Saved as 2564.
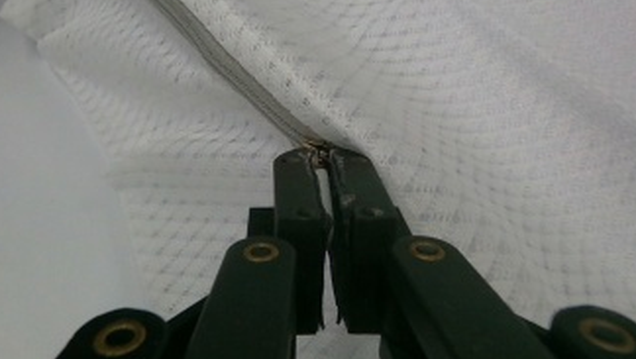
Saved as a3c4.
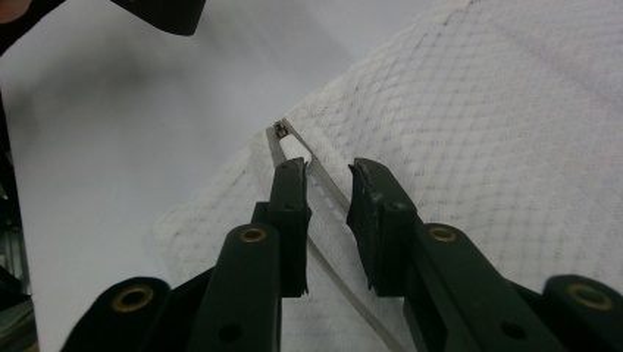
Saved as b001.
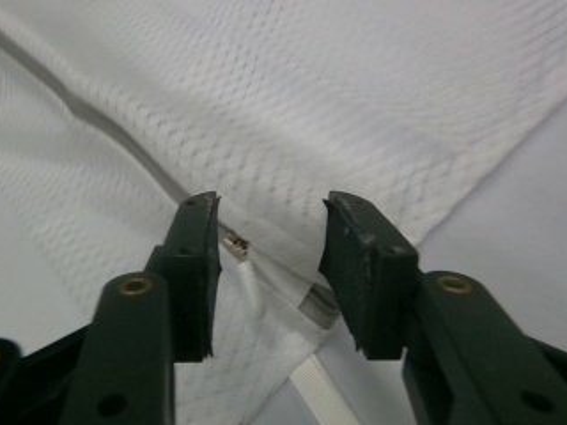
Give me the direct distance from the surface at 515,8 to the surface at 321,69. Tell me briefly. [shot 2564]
roughly 8.1 centimeters
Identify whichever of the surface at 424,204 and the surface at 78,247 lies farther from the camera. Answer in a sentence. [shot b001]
The surface at 78,247 is the farther one.
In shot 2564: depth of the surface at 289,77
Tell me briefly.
Close to 10.6 centimeters.
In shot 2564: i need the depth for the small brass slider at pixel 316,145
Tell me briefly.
Around 11.3 centimeters.
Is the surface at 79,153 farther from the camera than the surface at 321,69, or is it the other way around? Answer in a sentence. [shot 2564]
The farther one is the surface at 79,153.
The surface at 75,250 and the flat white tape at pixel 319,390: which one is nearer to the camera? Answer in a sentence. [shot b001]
The flat white tape at pixel 319,390 is nearer.
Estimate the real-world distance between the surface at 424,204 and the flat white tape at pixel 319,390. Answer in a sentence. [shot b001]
It's about 7.3 centimeters.
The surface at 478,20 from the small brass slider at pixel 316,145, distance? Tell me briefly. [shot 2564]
8.2 centimeters or so.
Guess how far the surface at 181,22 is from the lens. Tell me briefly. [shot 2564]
Estimated at 13.4 centimeters.
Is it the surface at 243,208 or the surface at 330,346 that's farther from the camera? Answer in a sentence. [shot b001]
The more distant is the surface at 243,208.
